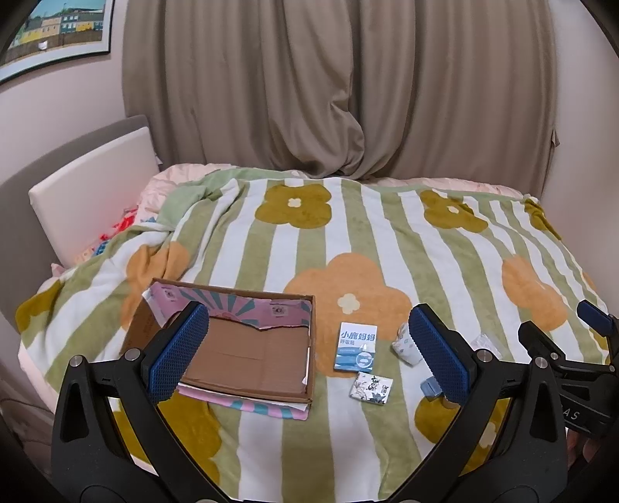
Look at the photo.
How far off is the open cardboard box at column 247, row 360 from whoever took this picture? 14.5 in
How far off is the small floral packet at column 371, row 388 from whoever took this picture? 12.5 in
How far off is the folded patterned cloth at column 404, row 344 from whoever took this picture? 14.2 in
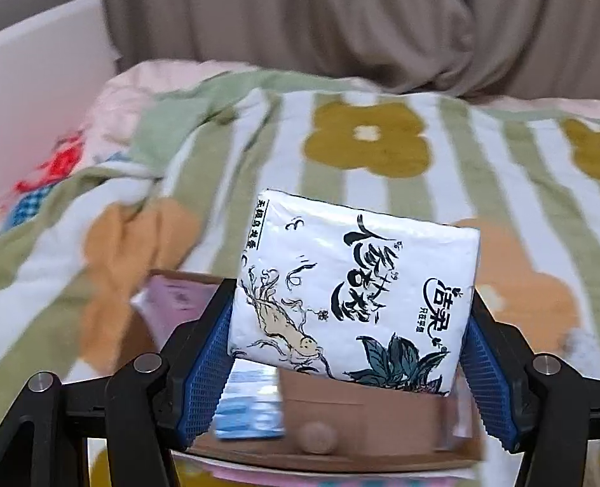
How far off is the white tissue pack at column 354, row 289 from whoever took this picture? 3.8 in
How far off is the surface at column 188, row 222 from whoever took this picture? 21.7 in
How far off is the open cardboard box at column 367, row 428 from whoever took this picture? 14.2 in
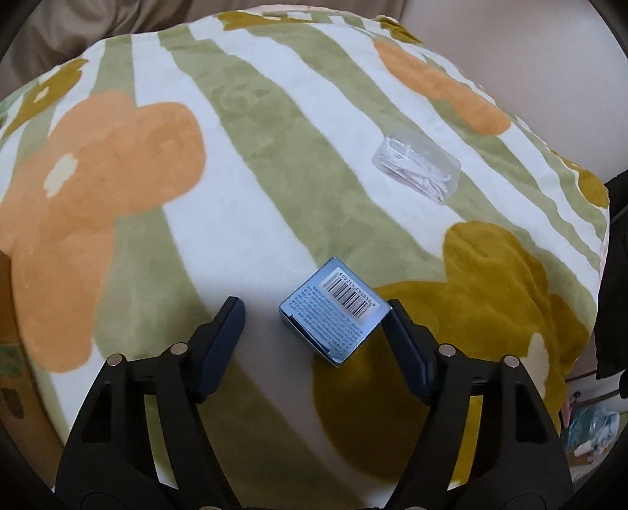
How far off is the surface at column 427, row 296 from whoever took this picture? 5.1 in
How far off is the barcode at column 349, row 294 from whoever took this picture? 4.0 in
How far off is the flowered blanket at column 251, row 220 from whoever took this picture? 5.5 in
